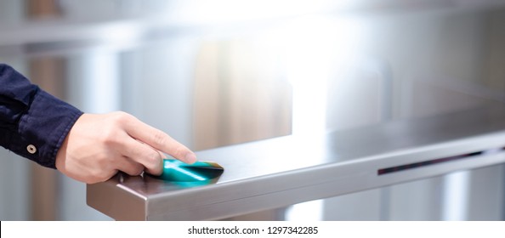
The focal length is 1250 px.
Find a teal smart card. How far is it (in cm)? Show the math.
Pixel: (190, 171)
Endpoints: (163, 171), (223, 171)
Size in pixels = 223 - 163 = 60 px
True size: about 6.7 cm
Depth = focal length * true size / size in pixels = 1250 * 6.7 / 60 = 139.6 cm
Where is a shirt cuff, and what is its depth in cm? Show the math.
Pixel: (44, 128)
Endpoints: (28, 158), (59, 99)
Size in pixels = sqrt((59 - 28)^2 + (158 - 99)^2) = 67 px
True size: about 7.9 cm
Depth = focal length * true size / size in pixels = 1250 * 7.9 / 67 = 147.4 cm
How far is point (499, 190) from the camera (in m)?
1.68
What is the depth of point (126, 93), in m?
1.94
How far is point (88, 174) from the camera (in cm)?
142.4
